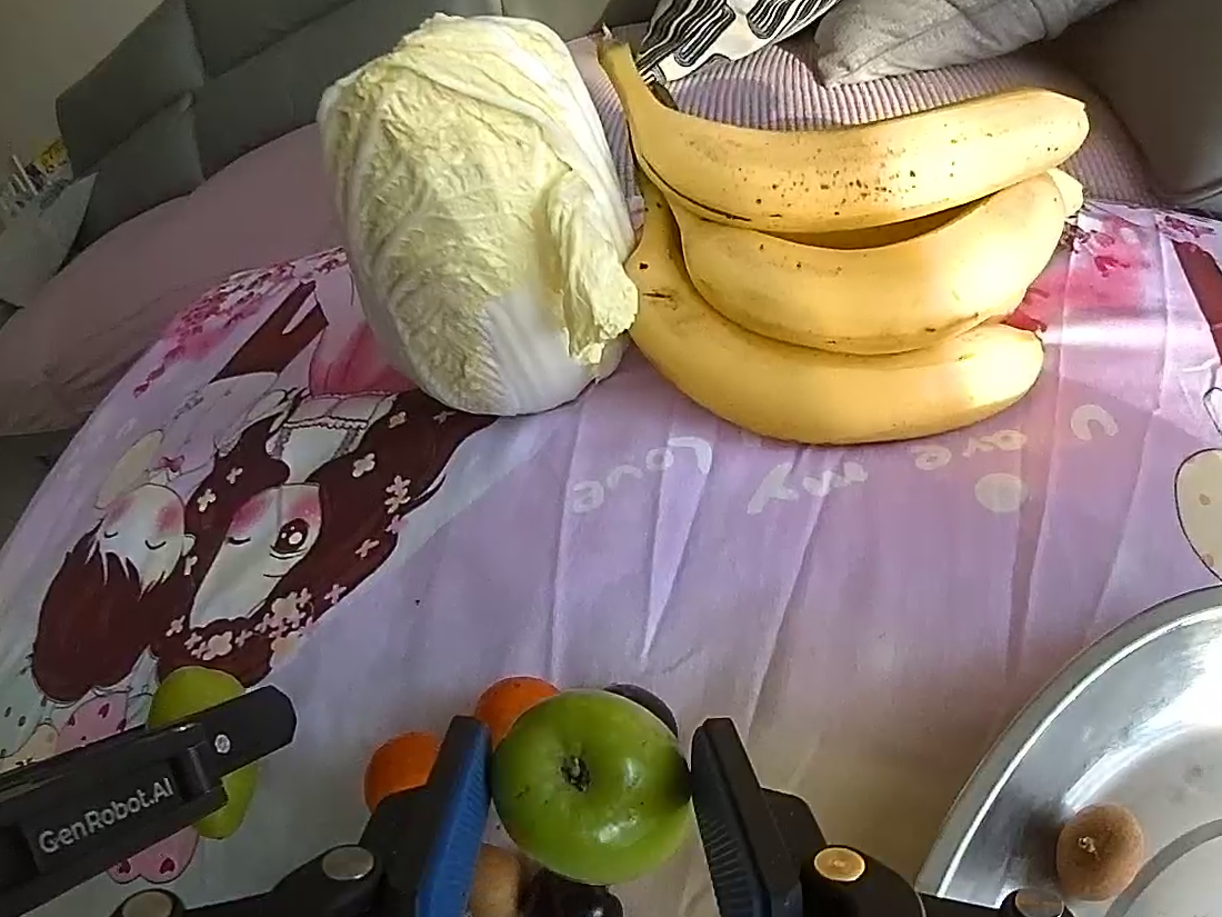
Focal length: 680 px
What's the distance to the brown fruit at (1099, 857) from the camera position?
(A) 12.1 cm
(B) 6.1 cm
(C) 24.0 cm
A

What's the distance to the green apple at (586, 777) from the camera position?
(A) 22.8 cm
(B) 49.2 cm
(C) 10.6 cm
C

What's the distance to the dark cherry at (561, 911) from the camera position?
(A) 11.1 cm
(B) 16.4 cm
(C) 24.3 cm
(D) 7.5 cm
B

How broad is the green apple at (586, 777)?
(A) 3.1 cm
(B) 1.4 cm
A

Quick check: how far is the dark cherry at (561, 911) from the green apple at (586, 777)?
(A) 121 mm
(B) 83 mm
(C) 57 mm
B

